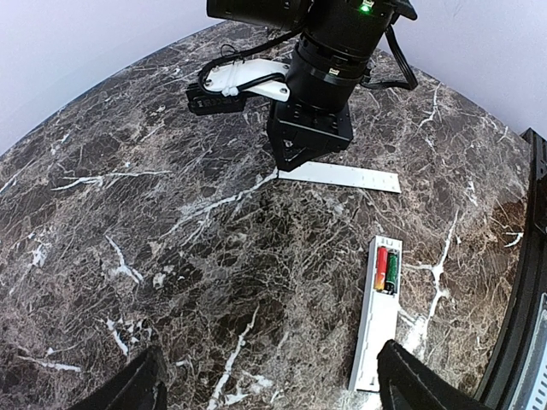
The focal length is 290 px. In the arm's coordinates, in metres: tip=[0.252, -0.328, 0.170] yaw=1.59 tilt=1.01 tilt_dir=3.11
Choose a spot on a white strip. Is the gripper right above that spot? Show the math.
White strip: pixel (320, 172)
Going straight down, the gripper lands at: (259, 372)
Offset right in the picture ≈ 0.071 m
Offset up in the picture ≈ 0.215 m
Picture right, in the arm's axes = (cos(yaw), sin(yaw)) = (cos(1.59), sin(1.59)) = (-0.019, 1.000)
Picture up, in the arm's axes = (-sin(yaw), cos(yaw)) = (-1.000, -0.019)
Move = offset right × picture right + offset up × picture up = 0.071 × (-0.019, 1.000) + 0.215 × (-1.000, -0.019) = (-0.216, 0.067) m
Target = tip + move = (0.252, -0.328) + (-0.216, 0.067) = (0.036, -0.261) m
Distance to move = √((-0.216)² + 0.067²) = 0.226 m
Lined up (within 0.02 m)? 0.226 ≥ 0.02, so no
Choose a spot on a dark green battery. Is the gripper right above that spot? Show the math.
Dark green battery: pixel (391, 275)
Going straight down, the gripper lands at: (259, 372)
Offset right in the picture ≈ 0.124 m
Offset up in the picture ≈ 0.080 m
Picture right, in the arm's axes = (cos(yaw), sin(yaw)) = (cos(1.59), sin(1.59)) = (-0.019, 1.000)
Picture up, in the arm's axes = (-sin(yaw), cos(yaw)) = (-1.000, -0.019)
Move = offset right × picture right + offset up × picture up = 0.124 × (-0.019, 1.000) + 0.080 × (-1.000, -0.019) = (-0.082, 0.122) m
Target = tip + move = (0.252, -0.328) + (-0.082, 0.122) = (0.170, -0.206) m
Distance to move = √((-0.082)² + 0.122²) = 0.147 m
Lined up (within 0.02 m)? 0.147 ≥ 0.02, so no
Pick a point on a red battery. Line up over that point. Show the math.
Red battery: pixel (382, 251)
Going straight down, the gripper lands at: (259, 372)
Offset right in the picture ≈ 0.118 m
Offset up in the picture ≈ 0.105 m
Picture right, in the arm's axes = (cos(yaw), sin(yaw)) = (cos(1.59), sin(1.59)) = (-0.019, 1.000)
Picture up, in the arm's axes = (-sin(yaw), cos(yaw)) = (-1.000, -0.019)
Move = offset right × picture right + offset up × picture up = 0.118 × (-0.019, 1.000) + 0.105 × (-1.000, -0.019) = (-0.107, 0.116) m
Target = tip + move = (0.252, -0.328) + (-0.107, 0.116) = (0.145, -0.212) m
Distance to move = √((-0.107)² + 0.116²) = 0.158 m
Lined up to begin with (within 0.02 m)? 0.158 ≥ 0.02, so no
